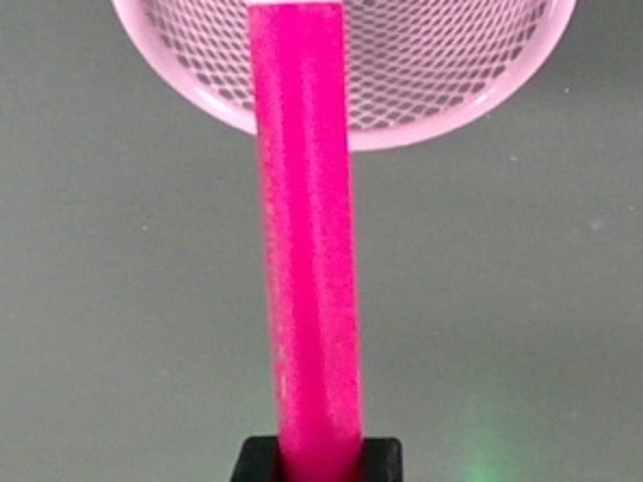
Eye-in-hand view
the pink cup seen at (531, 3) depth estimate (centimetres): 16.8
the pink marker seen at (306, 219) distance from viewpoint (centimetres): 12.8
range to the point at (429, 1) (centimetres): 21.0
the point at (195, 308) depth (from camera) (centimetres): 43.2
the point at (475, 132) camera range (centimetres): 32.4
the point at (148, 81) distance to camera (centimetres): 31.2
